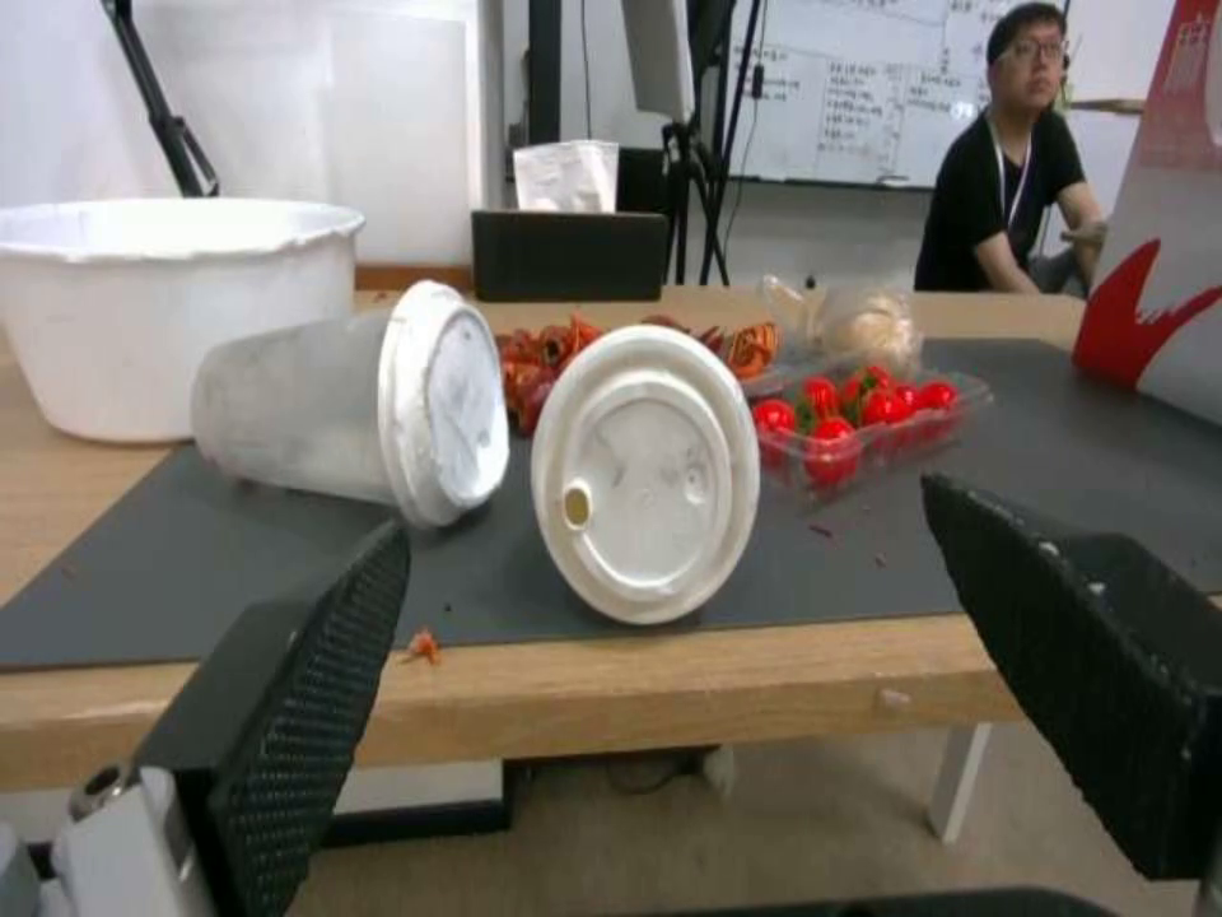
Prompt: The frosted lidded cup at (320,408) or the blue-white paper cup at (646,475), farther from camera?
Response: frosted lidded cup

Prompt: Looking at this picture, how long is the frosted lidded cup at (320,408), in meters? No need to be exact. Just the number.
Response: 0.16

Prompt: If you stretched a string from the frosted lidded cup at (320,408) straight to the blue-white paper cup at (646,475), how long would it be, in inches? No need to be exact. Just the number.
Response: 6

